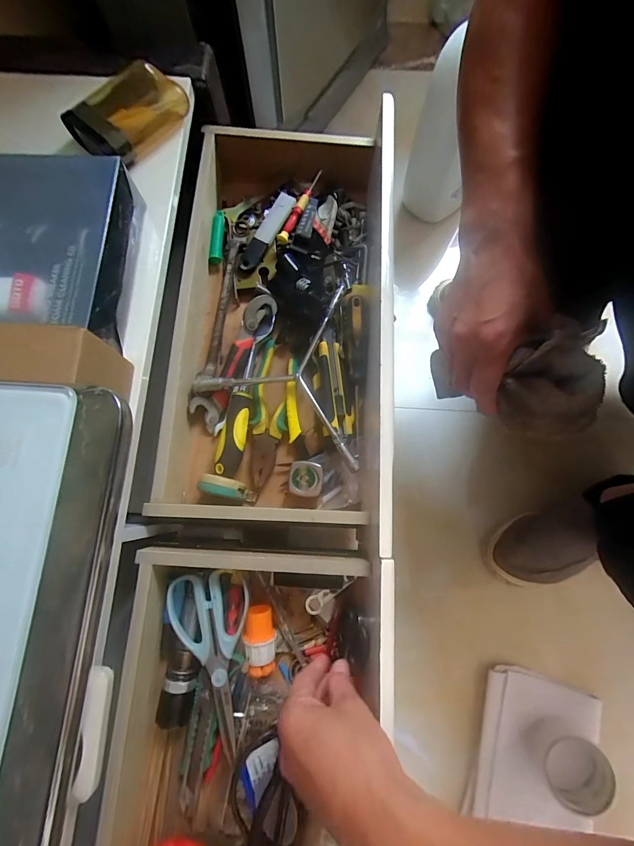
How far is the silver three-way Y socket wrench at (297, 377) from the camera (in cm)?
45.4
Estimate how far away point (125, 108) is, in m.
0.389
